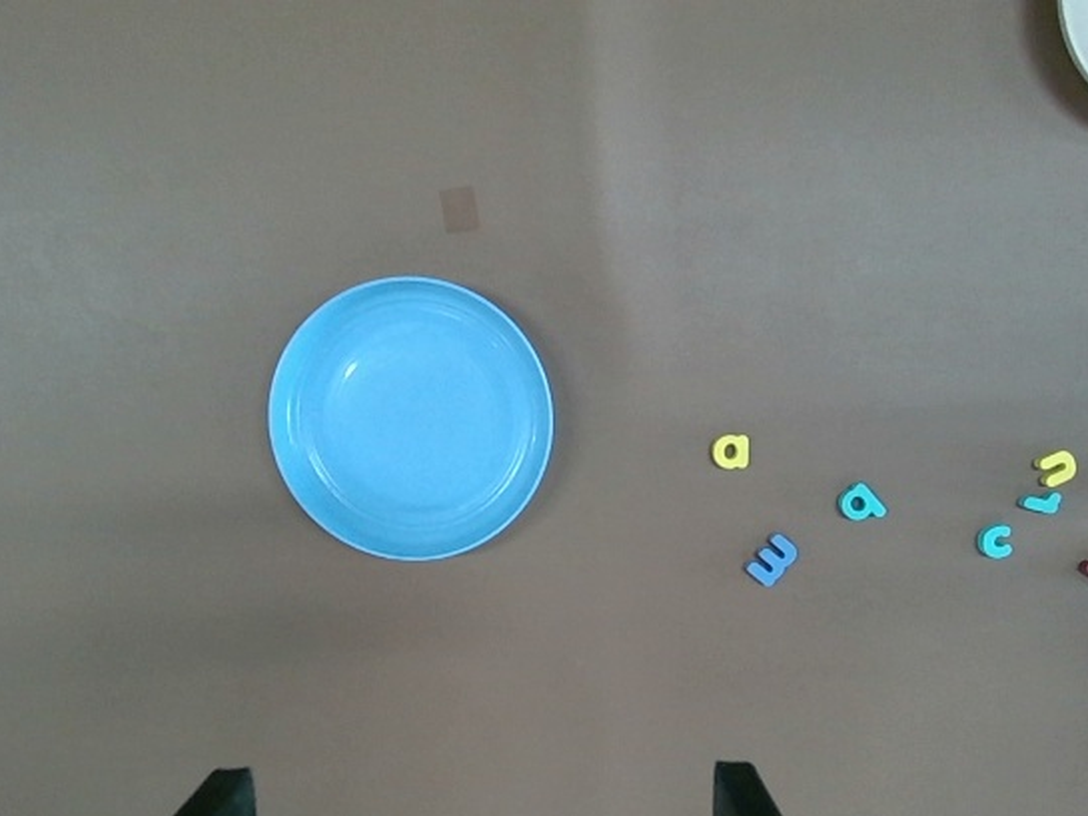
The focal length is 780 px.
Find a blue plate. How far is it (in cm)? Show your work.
Pixel: (408, 398)
Edges: (270, 418), (551, 418)
Apparent size = 551 - 270 = 281 px
Actual size ≈ 19.6 cm
Depth = focal length * actual size / apparent size = 780 * 19.6 / 281 = 54.4 cm
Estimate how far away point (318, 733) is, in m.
0.605
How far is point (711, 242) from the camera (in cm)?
54.2
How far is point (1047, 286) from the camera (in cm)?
54.8
